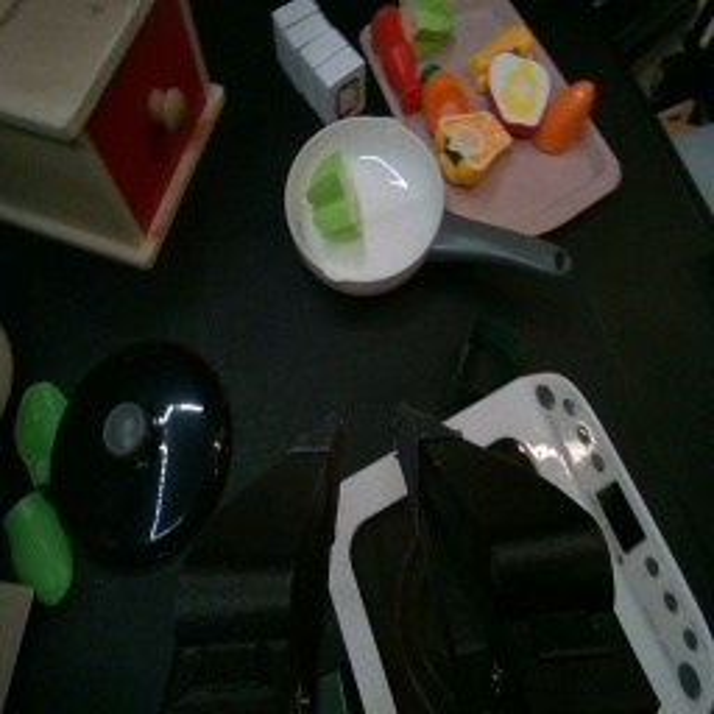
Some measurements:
I want to know how far pixel column 681, row 310 is from the camera. Roughly is fine. -> approximately 33 centimeters
How far back from the lens is pixel column 375, row 101? Roughly is fine. -> approximately 40 centimeters
Where in the image can you see the pan? -> column 363, row 210
delta depth pixel column 389, row 107 vs the black lid at column 140, row 433? Roughly is fine. -> approximately 13 centimeters
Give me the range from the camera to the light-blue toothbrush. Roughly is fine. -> not found
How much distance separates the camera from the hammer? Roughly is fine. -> no hammer visible
